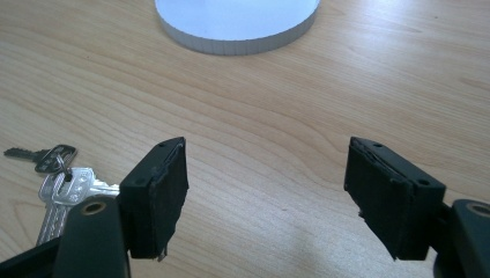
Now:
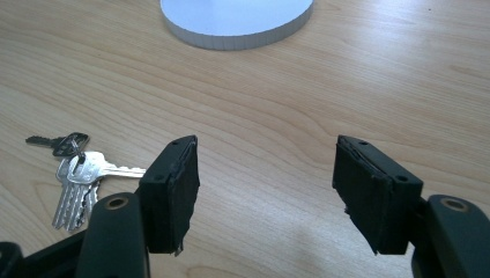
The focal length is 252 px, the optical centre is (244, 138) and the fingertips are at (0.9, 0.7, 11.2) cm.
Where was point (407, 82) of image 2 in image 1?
[417, 95]
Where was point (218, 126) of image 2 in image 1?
[220, 140]
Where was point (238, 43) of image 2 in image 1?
[239, 48]
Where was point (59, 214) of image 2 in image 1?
[42, 240]
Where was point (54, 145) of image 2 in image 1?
[37, 159]
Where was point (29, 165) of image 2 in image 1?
[8, 181]
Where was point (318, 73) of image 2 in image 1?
[324, 83]
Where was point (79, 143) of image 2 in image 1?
[65, 157]
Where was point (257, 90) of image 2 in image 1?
[260, 100]
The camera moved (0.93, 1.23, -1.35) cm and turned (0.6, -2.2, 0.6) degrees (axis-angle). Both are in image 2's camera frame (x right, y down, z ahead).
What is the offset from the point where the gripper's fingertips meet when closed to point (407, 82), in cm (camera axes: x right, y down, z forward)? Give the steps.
Same point in image 1: (417, 95)
Lens distortion: small
Corrected for the turn = (417, 95) rotated by (-0.6, 2.2, -0.6) degrees = (431, 95)
Parallax in x = 431 - 407 = 24 px
Pixels from centre = 431 - 244 = 187 px
Depth = (focal length * move right - pixels from centre * move ahead) / parallax = (252 * 0.93 - 187 * (-1.35)) / 24 = (234.36 - (-252.45)) / 24 = 486.81 / 24 = 20.3 cm
Right of the camera = (x - centre x) * depth / focal length = (407 - 244) * 20.3 / 252 = 13.1 cm
Down from the camera = (y - centre y) * depth / focal length = (82 - 138) * 20.3 / 252 = -4.5 cm
Offset = (right, down, depth) - fingertips = (13.1, -4.5, 20.3) - (0.9, 0.7, 11.2) = (12.2, -5.2, 9.1) cm
Between the fingers? no
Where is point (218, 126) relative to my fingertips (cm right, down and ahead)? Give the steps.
Same point in image 1: (220, 140)
Lens distortion: small
Corrected for the turn = (220, 140) rotated by (-0.6, 2.2, -0.6) degrees = (230, 143)
Parallax in y = 143 - 126 = 17 px
Pixels from centre = 143 - 138 = 5 px
Depth = (focal length * move down - pixels from centre * move ahead) / parallax = (252 * 1.23 - 5 * (-1.35)) / 17 = (309.96 - (-6.75)) / 17 = 316.71 / 17 = 18.6 cm
Right of the camera = (x - centre x) * depth / focal length = (218 - 244) * 18.6 / 252 = -1.9 cm
Down from the camera = (y - centre y) * depth / focal length = (126 - 138) * 18.6 / 252 = -0.9 cm
Offset = (right, down, depth) - fingertips = (-1.9, -0.9, 18.6) - (0.9, 0.7, 11.2) = (-2.8, -1.6, 7.4) cm
Between the fingers? no
